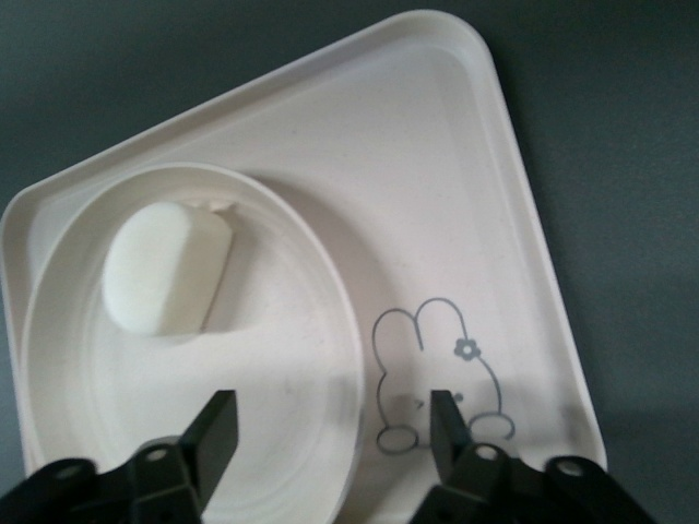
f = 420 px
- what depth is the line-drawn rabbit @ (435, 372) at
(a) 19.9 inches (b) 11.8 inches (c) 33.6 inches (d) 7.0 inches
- (d)
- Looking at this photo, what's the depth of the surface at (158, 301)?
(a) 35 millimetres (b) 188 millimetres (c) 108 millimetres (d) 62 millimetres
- (b)
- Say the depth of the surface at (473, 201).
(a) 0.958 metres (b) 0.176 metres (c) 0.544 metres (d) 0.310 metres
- (b)
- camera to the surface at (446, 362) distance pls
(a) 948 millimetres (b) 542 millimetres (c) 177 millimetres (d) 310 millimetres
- (c)
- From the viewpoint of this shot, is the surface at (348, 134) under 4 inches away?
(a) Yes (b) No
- (b)
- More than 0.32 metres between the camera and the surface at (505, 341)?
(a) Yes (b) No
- (b)
